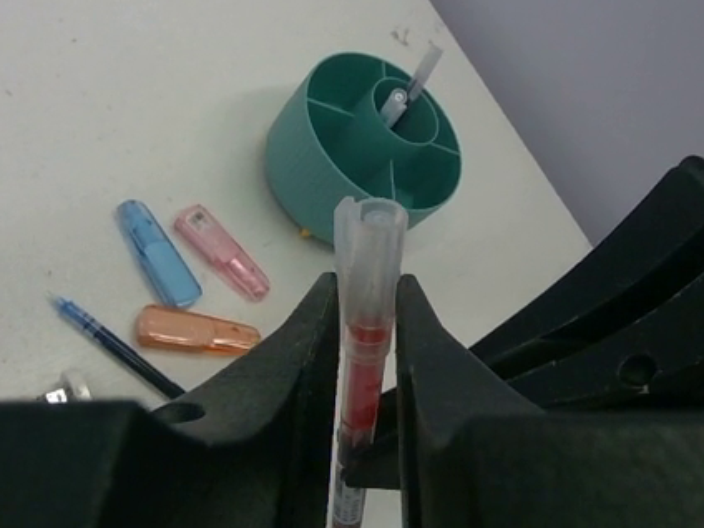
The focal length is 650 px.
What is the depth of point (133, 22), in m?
0.539
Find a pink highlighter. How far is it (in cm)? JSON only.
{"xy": [195, 224], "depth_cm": 46.9}
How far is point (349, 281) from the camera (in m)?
0.135
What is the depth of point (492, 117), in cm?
78.5
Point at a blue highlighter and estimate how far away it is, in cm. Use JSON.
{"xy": [165, 268], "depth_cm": 44.0}
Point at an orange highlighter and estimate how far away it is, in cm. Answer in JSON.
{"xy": [173, 329], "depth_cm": 42.3}
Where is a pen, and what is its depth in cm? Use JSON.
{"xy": [117, 349], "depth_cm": 40.3}
